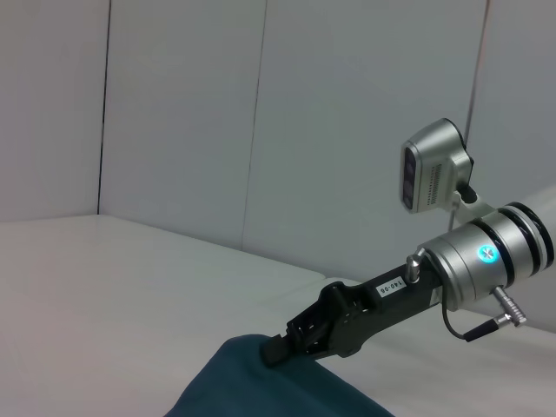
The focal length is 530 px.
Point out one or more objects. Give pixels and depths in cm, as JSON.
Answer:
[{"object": "shirt", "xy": [261, 392], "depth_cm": 43.7}]

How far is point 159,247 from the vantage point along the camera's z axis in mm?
995

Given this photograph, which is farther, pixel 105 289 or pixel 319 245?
pixel 319 245

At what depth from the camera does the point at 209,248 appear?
103.6 cm

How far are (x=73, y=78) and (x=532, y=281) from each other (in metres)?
0.952

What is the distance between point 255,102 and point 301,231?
264 millimetres

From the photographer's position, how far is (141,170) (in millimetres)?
1173

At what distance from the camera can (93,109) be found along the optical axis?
118.2cm

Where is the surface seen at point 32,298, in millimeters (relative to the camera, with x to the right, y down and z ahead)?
(-297, 107, 662)

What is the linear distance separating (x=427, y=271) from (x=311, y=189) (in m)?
0.538

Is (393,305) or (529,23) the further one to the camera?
(529,23)

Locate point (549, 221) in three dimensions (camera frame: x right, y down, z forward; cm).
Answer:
(23.1, 0.8, 44.6)

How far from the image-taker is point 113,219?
1191mm

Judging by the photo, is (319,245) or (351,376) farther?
(319,245)

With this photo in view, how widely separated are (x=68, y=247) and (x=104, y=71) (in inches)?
18.03

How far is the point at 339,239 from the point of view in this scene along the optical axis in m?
0.953

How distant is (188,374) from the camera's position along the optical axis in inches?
20.01

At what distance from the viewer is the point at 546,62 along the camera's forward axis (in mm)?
768
